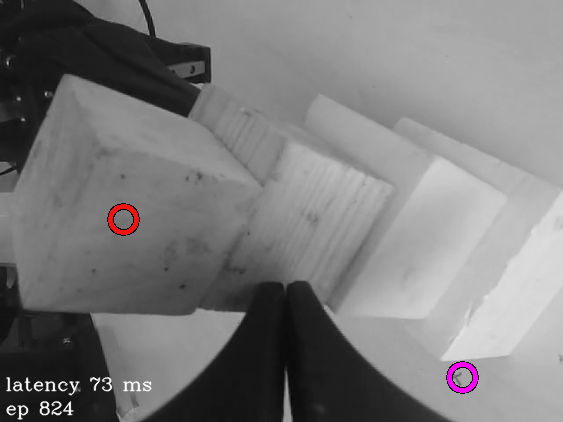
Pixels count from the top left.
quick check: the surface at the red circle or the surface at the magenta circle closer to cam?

The surface at the red circle, I think.

